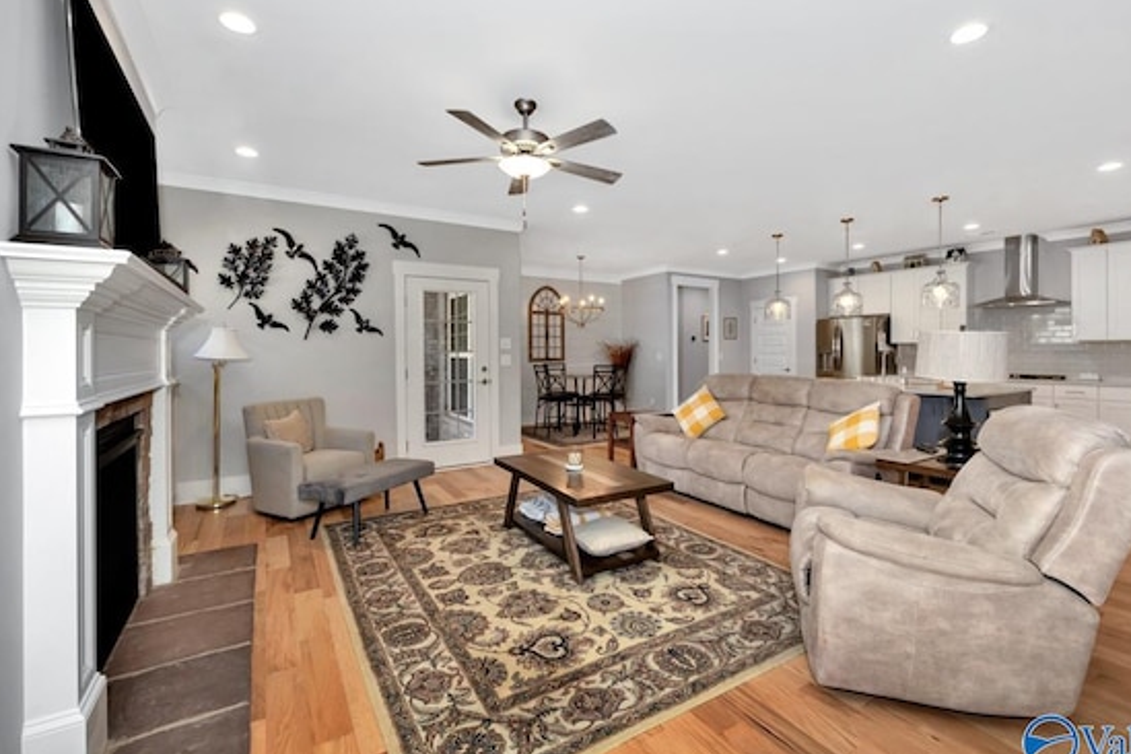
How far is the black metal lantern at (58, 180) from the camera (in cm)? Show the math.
Opposite edges: (69, 126), (68, 244)
Physical span ≈ 29.9 cm
Span in pixels = √((69 − 68)² + (244 − 126)²) = 118 px
Focal length ≈ 520 px
Distance from the camera = focal length × physical span ÷ span in pixels = 520 × 29.9 ÷ 118 = 131.8 cm
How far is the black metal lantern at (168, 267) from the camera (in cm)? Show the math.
Opposite edges: (148, 253), (190, 286)
Physical span ≈ 25.6 cm
Span in pixels = √((190 − 148)² + (286 − 253)²) = 53 px
Distance from the camera = focal length × physical span ÷ span in pixels = 520 × 25.6 ÷ 53 = 251.2 cm
